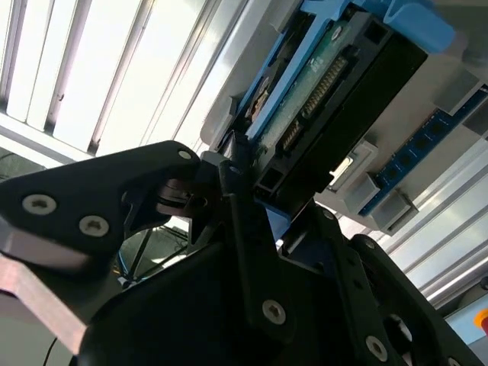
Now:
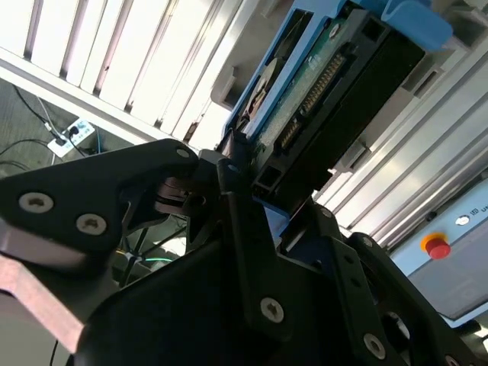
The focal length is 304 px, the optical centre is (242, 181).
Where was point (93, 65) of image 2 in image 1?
[41, 94]
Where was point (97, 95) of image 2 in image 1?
[50, 133]
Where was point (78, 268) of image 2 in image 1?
on the gripper
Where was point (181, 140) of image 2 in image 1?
hidden
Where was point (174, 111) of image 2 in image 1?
hidden
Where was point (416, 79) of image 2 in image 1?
out of view
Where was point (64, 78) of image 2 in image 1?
[4, 112]
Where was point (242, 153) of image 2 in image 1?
moved
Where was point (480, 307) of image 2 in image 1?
out of view
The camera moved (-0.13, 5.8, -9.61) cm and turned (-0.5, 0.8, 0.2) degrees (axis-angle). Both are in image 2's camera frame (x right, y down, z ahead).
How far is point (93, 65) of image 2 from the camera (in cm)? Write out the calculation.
Match in image 1: (41, 94)
Lens distortion: small
Without the rotation = (41, 94) rotated by (0.5, -0.8, -0.2) degrees = (34, 91)
Parallax in x = 34 - 93 = -59 px
Pixels from centre = 34 - 242 = -208 px
Depth = (focal length × move right - pixels from centre × move ahead) / parallax = (304 × (-0.13) - (-208) × (-9.61)) / (-59) = (-39.52 - 1998.88) / (-59) = -2038.4 / (-59) = 34.5 cm
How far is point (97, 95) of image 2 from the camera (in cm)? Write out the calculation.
Match in image 1: (50, 133)
Lens distortion: small
Without the rotation = (50, 133) rotated by (0.5, -0.8, -0.2) degrees = (44, 131)
Parallax in x = 44 - 97 = -53 px
Pixels from centre = 44 - 242 = -198 px
Depth = (focal length × move right - pixels from centre × move ahead) / parallax = (304 × (-0.13) - (-198) × (-9.61)) / (-53) = (-39.52 - 1902.78) / (-53) = -1942.3 / (-53) = 36.6 cm
